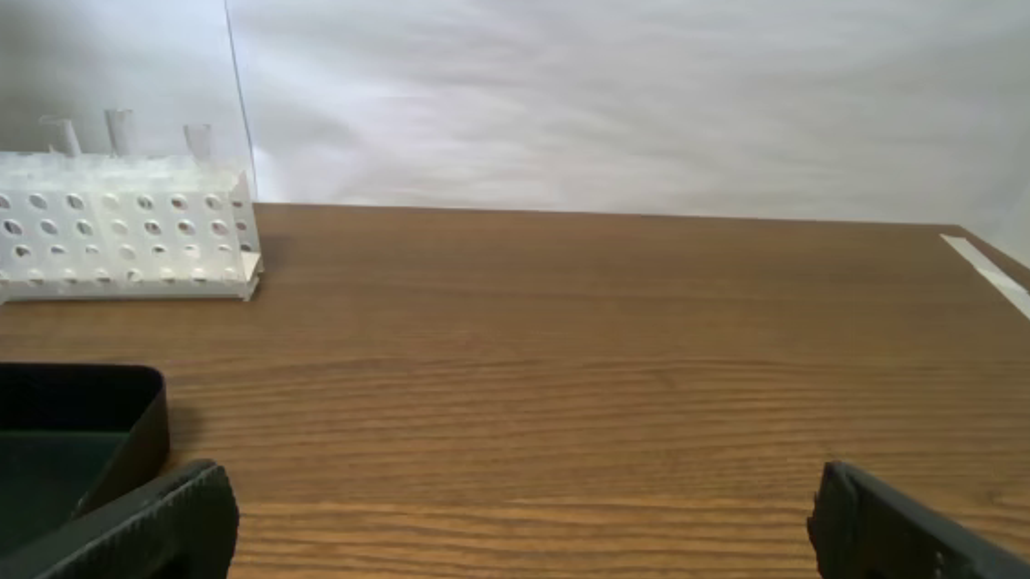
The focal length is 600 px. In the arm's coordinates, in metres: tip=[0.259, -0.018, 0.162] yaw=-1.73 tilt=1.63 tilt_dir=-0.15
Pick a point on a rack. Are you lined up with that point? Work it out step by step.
Rack: at (105, 227)
Spot straight below the gripper: below the picture
Offset right in the picture ≈ -0.306 m
Offset up in the picture ≈ 0.290 m
Picture right, in the arm's axes = (cos(yaw), sin(yaw)) = (cos(-1.73), sin(-1.73)) = (-0.159, -0.987)
Picture up, in the arm's axes = (-sin(yaw), cos(yaw)) = (0.987, -0.159)
Move = offset right · picture right + offset up · picture up = -0.306 · (-0.159, -0.987) + 0.290 · (0.987, -0.159) = (0.335, 0.256) m
Goal = tip + move = (0.259, -0.018) + (0.335, 0.256) = (0.594, 0.238) m
Length of the move = √(0.335² + 0.256²) = 0.422 m
Lined up (within 0.02 m)? 0.422 ≥ 0.02, so no
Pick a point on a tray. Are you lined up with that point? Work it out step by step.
Tray: at (41, 446)
Spot straight below the gripper: below the picture
Offset right in the picture ≈ -0.258 m
Offset up in the picture ≈ 0.145 m
Picture right, in the arm's axes = (cos(yaw), sin(yaw)) = (cos(-1.73), sin(-1.73)) = (-0.159, -0.987)
Picture up, in the arm's axes = (-sin(yaw), cos(yaw)) = (0.987, -0.159)
Move = offset right · picture right + offset up · picture up = -0.258 · (-0.159, -0.987) + 0.145 · (0.987, -0.159) = (0.184, 0.232) m
Goal = tip + move = (0.259, -0.018) + (0.184, 0.232) = (0.443, 0.214) m
Length of the move = √(0.184² + 0.232²) = 0.296 m
Lined up (within 0.02 m)? 0.296 ≥ 0.02, so no
